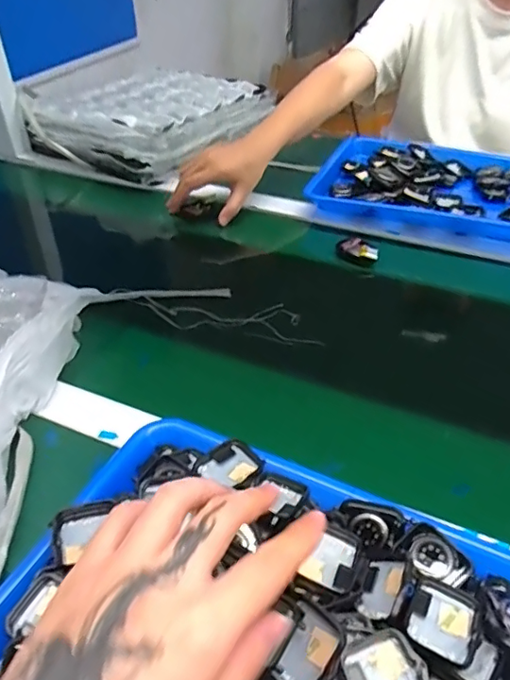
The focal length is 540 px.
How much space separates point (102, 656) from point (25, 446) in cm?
27.3

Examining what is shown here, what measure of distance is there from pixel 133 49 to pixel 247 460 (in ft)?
6.440

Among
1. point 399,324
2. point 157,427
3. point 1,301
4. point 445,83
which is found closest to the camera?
point 157,427

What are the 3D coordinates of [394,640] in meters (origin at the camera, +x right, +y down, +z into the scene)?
(0.073, 0.157, 0.284)

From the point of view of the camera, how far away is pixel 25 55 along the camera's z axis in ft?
4.594

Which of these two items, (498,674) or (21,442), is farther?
(21,442)

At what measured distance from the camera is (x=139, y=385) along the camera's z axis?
23.48 inches

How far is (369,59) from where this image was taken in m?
0.855

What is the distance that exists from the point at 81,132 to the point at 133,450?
0.625m

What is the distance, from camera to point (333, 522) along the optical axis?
0.345 meters

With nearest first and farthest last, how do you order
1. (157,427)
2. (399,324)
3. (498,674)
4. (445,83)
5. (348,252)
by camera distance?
(498,674) → (157,427) → (348,252) → (445,83) → (399,324)

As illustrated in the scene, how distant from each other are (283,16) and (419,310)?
2.062 meters

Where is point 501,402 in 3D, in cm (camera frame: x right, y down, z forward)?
(50.2, 12.8, 110.1)

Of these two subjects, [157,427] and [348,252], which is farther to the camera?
[348,252]

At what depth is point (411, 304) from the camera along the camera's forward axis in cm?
104.8

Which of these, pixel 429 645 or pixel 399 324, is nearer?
pixel 429 645

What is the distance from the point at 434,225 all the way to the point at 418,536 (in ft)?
1.521

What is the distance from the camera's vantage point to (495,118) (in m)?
0.938

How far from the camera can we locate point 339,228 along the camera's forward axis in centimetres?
72.8

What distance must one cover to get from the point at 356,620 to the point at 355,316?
78.1 cm

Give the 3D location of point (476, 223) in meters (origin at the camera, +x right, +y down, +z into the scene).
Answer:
(0.279, -0.147, 0.682)

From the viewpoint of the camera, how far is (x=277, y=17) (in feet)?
8.164

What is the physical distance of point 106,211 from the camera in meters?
0.923
